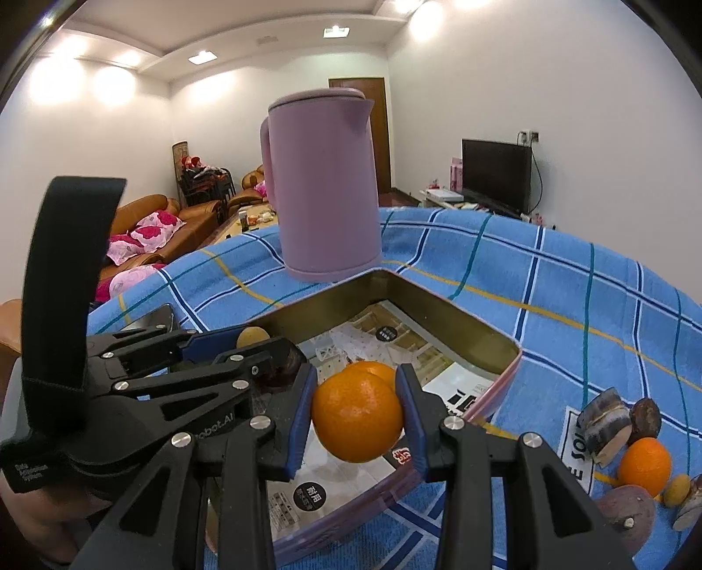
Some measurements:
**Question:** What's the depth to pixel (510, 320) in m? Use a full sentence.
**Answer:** The camera is separated from pixel (510, 320) by 0.234 m.

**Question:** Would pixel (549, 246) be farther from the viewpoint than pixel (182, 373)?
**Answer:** yes

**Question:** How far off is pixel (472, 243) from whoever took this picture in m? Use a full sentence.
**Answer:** The distance between the lens and pixel (472, 243) is 0.311 m.

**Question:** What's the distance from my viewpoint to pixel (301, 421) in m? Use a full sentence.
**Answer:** From the viewpoint of this photo, pixel (301, 421) is 0.082 m away.

